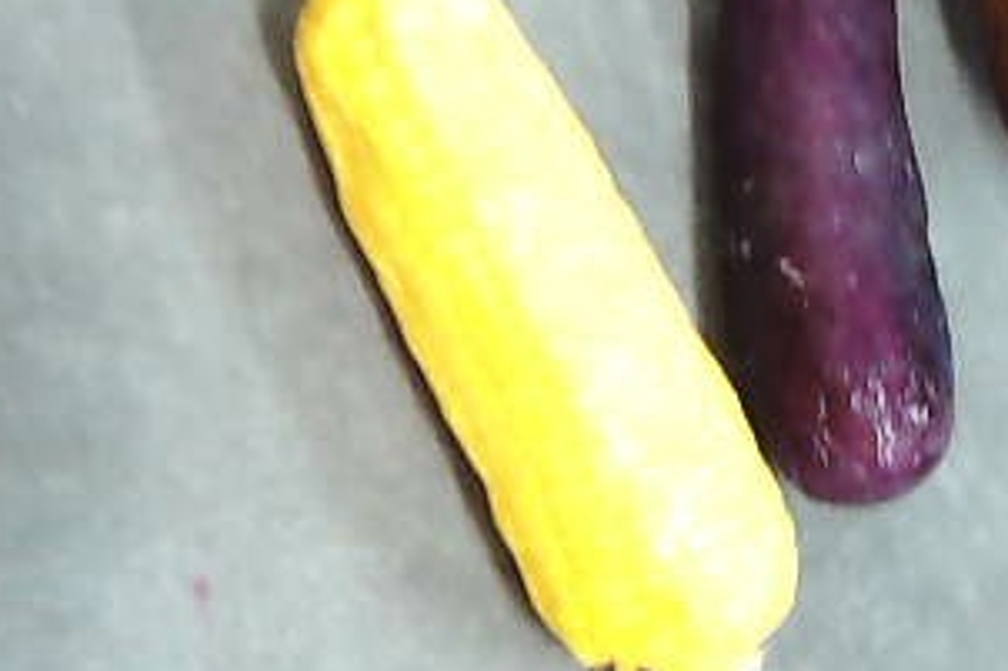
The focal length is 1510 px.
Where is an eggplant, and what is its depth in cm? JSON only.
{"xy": [829, 151], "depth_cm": 28.6}
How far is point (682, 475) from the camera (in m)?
0.232
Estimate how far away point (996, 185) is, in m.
0.379
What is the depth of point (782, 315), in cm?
28.2
